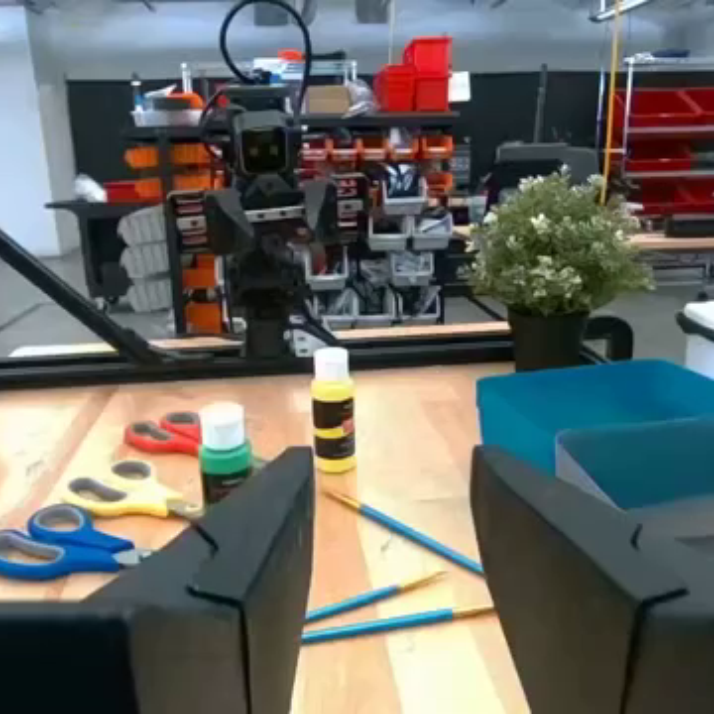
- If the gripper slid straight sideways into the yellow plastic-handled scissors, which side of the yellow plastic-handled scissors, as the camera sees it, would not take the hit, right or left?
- left
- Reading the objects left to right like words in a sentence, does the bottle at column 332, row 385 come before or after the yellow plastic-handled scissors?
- after
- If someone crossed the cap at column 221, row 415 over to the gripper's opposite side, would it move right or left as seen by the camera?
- right
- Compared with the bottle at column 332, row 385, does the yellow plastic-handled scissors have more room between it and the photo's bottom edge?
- no
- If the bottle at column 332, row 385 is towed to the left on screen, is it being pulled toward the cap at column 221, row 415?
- yes
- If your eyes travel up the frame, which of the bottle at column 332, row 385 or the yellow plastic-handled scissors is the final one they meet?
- the bottle
